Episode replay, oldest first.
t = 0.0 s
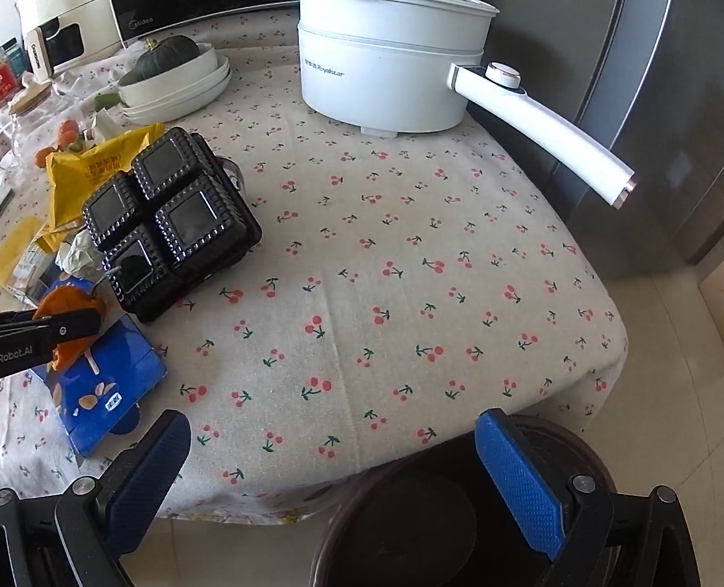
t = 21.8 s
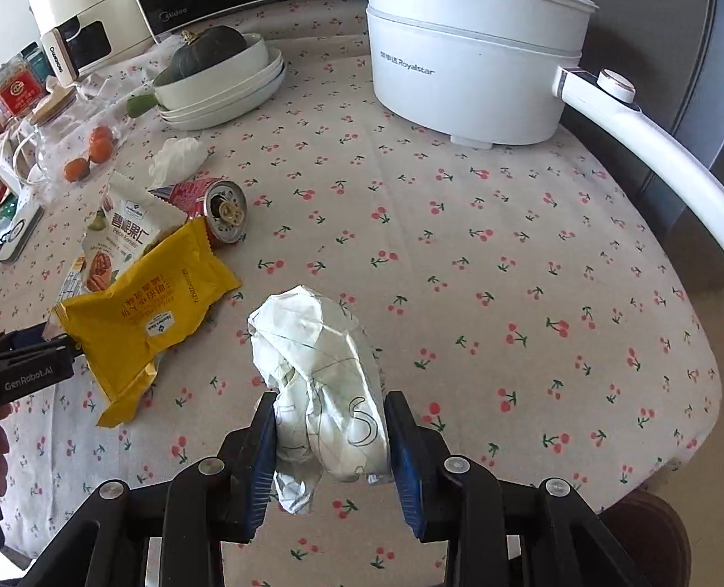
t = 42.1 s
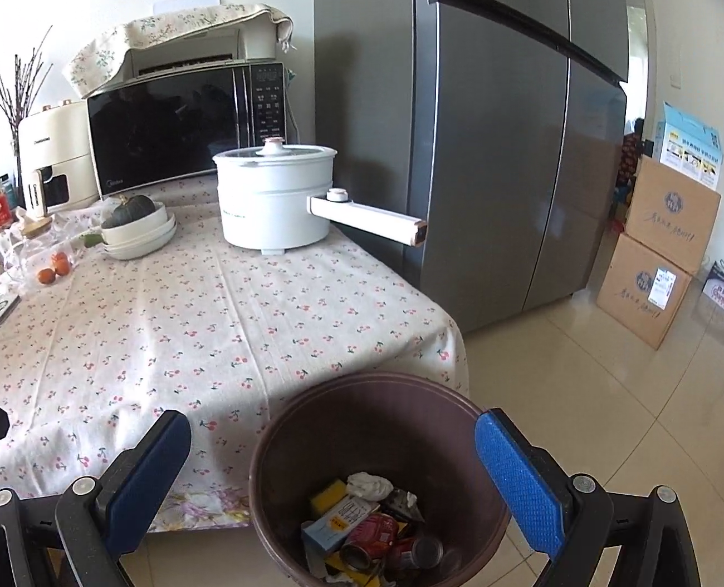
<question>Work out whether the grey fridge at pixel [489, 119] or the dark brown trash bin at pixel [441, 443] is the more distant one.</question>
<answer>The grey fridge.</answer>
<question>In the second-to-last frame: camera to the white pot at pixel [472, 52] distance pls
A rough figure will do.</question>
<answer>214 mm.</answer>
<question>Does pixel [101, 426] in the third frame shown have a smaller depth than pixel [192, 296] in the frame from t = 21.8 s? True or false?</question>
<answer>False.</answer>
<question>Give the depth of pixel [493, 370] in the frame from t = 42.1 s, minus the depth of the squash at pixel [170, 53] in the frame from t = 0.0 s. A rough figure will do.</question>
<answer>468 mm.</answer>
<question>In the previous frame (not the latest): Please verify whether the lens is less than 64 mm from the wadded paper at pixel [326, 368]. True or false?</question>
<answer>False.</answer>
